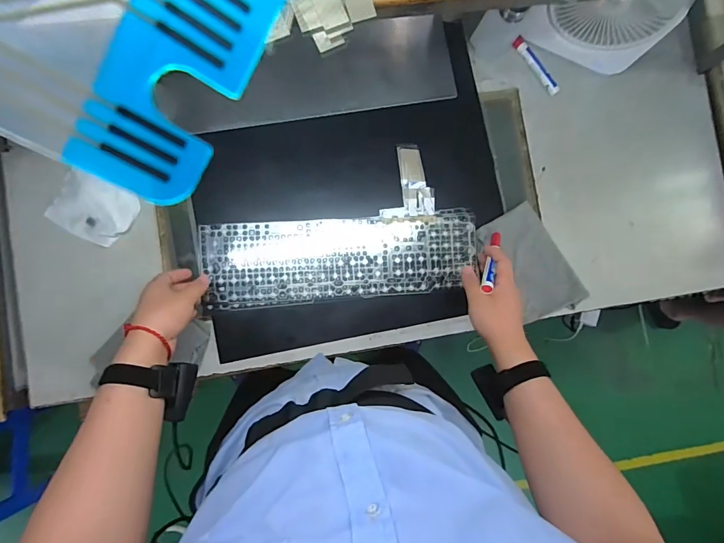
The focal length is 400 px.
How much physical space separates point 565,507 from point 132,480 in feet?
1.406

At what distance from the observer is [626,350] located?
1.748 meters

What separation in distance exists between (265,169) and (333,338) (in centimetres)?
29.1

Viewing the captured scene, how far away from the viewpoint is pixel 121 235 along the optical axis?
0.594m

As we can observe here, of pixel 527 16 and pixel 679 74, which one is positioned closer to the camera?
pixel 527 16

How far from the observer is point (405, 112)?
642 mm

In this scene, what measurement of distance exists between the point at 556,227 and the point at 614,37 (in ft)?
0.975

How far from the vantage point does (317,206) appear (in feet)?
2.161

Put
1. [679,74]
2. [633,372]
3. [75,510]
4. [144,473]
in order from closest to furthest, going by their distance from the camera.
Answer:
1. [75,510]
2. [144,473]
3. [679,74]
4. [633,372]

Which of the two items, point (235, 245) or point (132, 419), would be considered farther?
point (235, 245)

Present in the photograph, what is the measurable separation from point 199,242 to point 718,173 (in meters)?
0.896

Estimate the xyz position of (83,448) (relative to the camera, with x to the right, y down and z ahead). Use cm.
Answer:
(-25.9, 16.5, 36.9)

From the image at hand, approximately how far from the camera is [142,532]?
1.215 feet

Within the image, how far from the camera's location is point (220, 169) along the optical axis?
0.610 metres

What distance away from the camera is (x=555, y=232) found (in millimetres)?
673

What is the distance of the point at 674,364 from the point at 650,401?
0.661 feet

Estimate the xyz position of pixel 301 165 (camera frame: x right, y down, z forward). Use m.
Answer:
(-0.098, -0.172, 0.645)

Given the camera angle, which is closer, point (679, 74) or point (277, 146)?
point (277, 146)

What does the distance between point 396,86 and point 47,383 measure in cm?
69.1

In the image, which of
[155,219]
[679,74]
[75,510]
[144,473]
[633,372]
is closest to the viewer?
[75,510]

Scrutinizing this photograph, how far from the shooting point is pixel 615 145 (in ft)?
2.256

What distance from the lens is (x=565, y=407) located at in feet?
1.483

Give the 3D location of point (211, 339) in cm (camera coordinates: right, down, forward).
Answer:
(-22.7, 10.3, 59.9)
